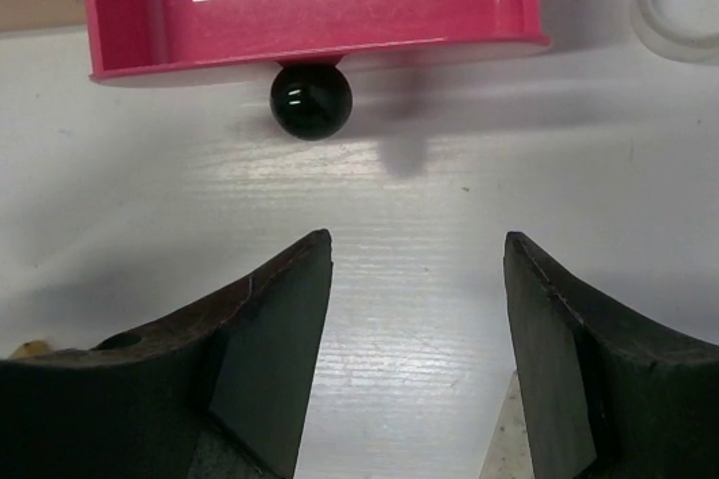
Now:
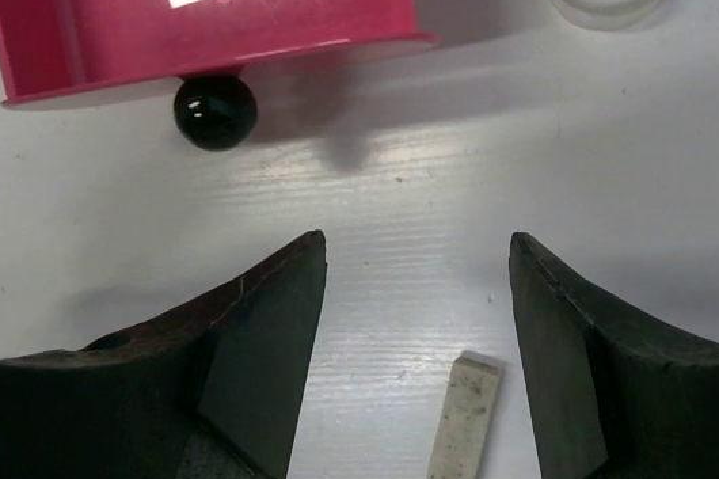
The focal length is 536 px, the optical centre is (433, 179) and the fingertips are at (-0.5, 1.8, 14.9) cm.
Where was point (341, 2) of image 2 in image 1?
[445, 0]
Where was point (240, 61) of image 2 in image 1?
[337, 52]
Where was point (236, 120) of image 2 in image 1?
[333, 111]
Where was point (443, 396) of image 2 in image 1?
[499, 407]
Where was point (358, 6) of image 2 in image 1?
[463, 5]
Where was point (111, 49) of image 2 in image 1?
[197, 31]
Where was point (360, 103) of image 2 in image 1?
[435, 107]
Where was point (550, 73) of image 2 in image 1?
[626, 97]
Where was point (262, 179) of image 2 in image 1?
[323, 177]
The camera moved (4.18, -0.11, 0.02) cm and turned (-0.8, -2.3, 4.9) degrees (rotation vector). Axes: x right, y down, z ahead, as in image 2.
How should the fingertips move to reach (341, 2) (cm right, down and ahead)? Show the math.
Same point in image 1: (445, 0)
Lens distortion: small
Corrected for the turn = (445, 0) rotated by (0.8, 2.3, -4.9) degrees = (451, -10)
Parallax in x = 451 − 341 = 110 px
Pixels from centre = 451 − 433 = 18 px
Depth = (focal length × move right − pixels from centre × move ahead) / parallax = (536 × 4.18 − 18 × 0.02) / 110 = (2240.48 − 0.36) / 110 = 2240.12 / 110 = 20.4 cm
Right of the camera = (x − centre x) × depth / focal length = (341 − 433) × 20.4 / 536 = -3.5 cm
Down from the camera = (y − centre y) × depth / focal length = (2 − 179) × 20.4 / 536 = -6.7 cm
Offset = (right, down, depth) − fingertips = (-3.5, -6.7, 20.4) − (-0.5, 1.8, 14.9) = (-3.0, -8.5, 5.5) cm
Would closing now pinch that exact spot? no
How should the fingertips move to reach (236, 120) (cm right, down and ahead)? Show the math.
Same point in image 1: (333, 111)
Lens distortion: small
Corrected for the turn = (333, 111) rotated by (0.8, 2.3, -4.9) degrees = (349, 112)
Parallax in x = 349 − 236 = 113 px
Pixels from centre = 349 − 433 = -84 px
Depth = (focal length × move right − pixels from centre × move ahead) / parallax = (536 × 4.18 − (-84) × 0.02) / 113 = (2240.48 − (-1.68)) / 113 = 2242.16 / 113 = 19.8 cm
Right of the camera = (x − centre x) × depth / focal length = (236 − 433) × 19.8 / 536 = -7.3 cm
Down from the camera = (y − centre y) × depth / focal length = (120 − 179) × 19.8 / 536 = -2.2 cm
Offset = (right, down, depth) − fingertips = (-7.3, -2.2, 19.8) − (-0.5, 1.8, 14.9) = (-6.8, -4.0, 4.9) cm
Would closing now pinch that exact spot? no
